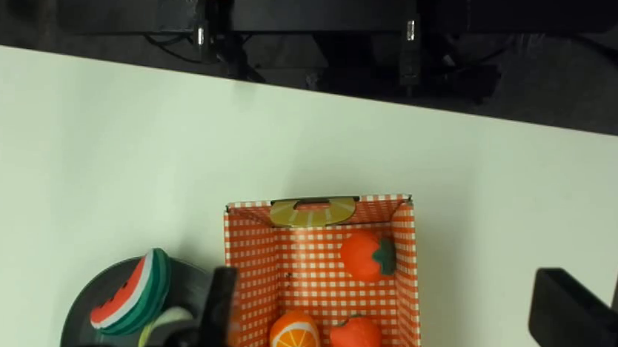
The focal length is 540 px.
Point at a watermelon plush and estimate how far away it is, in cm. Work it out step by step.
Pixel: (129, 311)
Opposite edges: (105, 334), (170, 265)
Size in the image = √((170 − 105)² + (334 − 265)²) = 95 px
True size ≈ 10.5 cm
Distance = focal length × true size ÷ size in the image = 540 × 10.5 ÷ 95 = 59.7 cm
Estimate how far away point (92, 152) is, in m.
0.683
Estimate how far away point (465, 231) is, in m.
0.582
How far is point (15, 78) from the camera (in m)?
0.704
